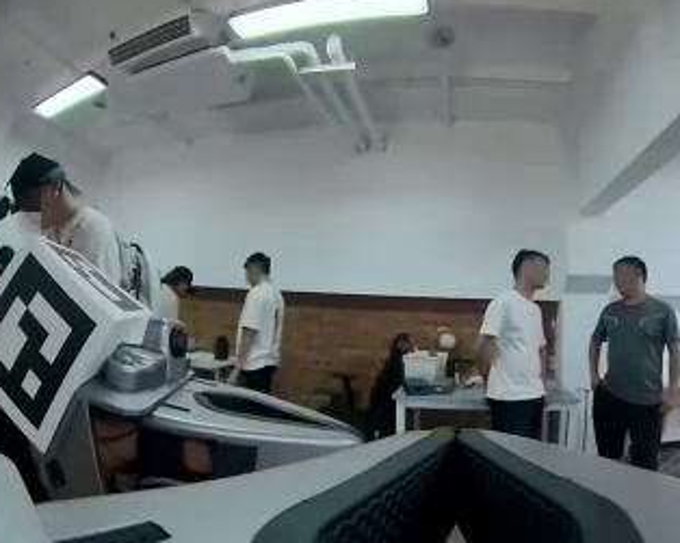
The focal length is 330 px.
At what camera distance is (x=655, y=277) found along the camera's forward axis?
1767mm

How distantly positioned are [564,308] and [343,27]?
2.593 m

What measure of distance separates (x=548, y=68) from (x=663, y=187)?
1.464 m

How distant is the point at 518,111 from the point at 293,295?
2.497 meters

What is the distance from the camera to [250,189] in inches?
122.69

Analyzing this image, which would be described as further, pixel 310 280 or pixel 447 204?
pixel 310 280

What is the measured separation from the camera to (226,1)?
1927 millimetres

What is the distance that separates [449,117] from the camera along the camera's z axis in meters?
2.445

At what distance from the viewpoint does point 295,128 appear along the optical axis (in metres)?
3.089

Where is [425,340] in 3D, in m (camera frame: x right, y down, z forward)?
(0.661, 0.564, 2.524)

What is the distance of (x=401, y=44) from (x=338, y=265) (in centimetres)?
174.1

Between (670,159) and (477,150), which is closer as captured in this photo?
(670,159)

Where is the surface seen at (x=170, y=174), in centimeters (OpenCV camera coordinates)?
(-184.8, -99.4, 350.4)

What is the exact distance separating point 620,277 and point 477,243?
116.6 centimetres

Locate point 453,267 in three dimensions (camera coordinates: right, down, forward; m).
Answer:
(0.866, -0.033, 2.413)

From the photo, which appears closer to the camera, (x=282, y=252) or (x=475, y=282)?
(x=475, y=282)

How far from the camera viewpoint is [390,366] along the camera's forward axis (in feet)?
7.029

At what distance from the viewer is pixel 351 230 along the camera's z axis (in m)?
2.732

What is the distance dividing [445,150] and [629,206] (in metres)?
1.656

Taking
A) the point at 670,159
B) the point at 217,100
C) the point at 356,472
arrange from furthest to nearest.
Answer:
the point at 217,100, the point at 670,159, the point at 356,472

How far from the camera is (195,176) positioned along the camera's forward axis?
336.9cm

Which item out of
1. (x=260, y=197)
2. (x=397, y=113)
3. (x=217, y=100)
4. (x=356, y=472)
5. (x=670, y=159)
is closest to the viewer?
(x=356, y=472)

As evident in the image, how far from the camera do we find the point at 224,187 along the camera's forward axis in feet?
10.576
